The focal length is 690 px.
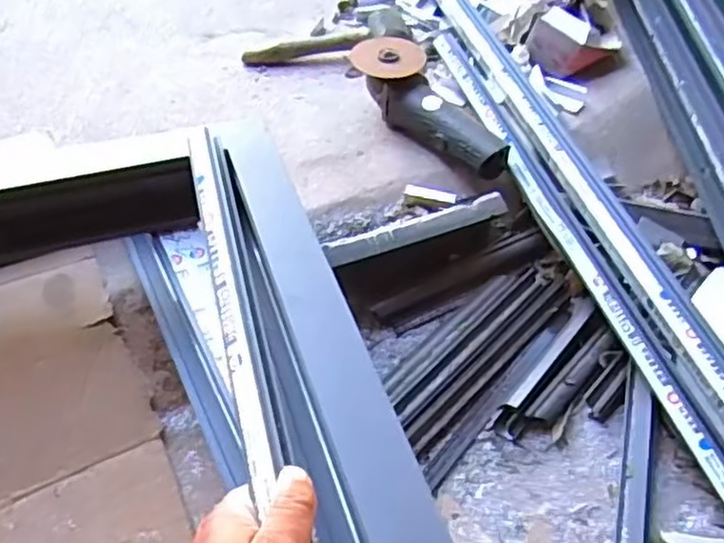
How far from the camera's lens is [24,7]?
3.973ft

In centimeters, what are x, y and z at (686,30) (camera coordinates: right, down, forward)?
(45.2, -33.5, 95.1)

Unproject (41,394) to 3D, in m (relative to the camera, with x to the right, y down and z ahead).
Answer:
(-0.327, 0.126, 0.703)

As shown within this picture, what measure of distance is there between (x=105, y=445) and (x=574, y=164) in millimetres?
646

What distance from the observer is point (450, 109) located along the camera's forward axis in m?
0.890

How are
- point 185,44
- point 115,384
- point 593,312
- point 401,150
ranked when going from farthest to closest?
1. point 185,44
2. point 401,150
3. point 593,312
4. point 115,384

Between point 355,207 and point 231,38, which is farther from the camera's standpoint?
point 231,38

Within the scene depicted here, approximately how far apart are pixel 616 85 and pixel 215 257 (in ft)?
2.429

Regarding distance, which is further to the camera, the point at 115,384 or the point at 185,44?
the point at 185,44

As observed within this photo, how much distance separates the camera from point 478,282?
0.849 m

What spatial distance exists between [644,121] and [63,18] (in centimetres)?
97.6

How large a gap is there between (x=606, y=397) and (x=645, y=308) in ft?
0.357

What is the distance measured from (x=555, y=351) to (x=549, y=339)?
0.039 meters

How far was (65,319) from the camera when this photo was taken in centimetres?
73.7

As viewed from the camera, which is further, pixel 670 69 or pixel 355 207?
pixel 670 69

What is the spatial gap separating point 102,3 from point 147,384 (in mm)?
809

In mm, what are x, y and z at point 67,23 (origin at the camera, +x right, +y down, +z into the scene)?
(-506, -426, 1183)

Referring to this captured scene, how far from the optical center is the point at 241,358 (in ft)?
1.604

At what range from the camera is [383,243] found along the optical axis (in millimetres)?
779

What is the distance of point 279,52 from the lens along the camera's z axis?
109.2cm

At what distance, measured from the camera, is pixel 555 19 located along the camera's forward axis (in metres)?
1.009

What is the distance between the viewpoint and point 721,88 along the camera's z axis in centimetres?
87.7

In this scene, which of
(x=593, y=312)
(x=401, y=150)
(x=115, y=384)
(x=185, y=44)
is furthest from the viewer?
(x=185, y=44)
